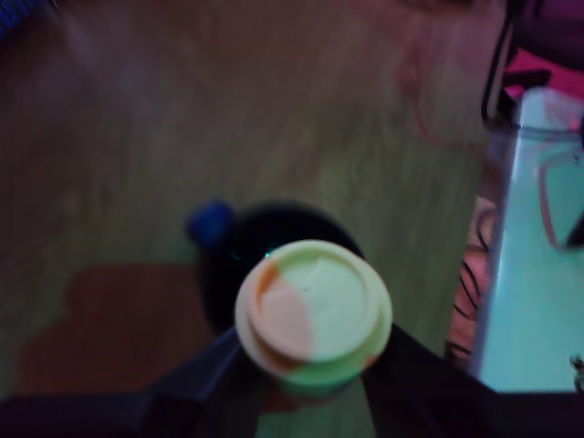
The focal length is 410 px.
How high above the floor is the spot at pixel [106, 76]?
Its height is 0cm.
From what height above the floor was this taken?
The camera is at 28cm.
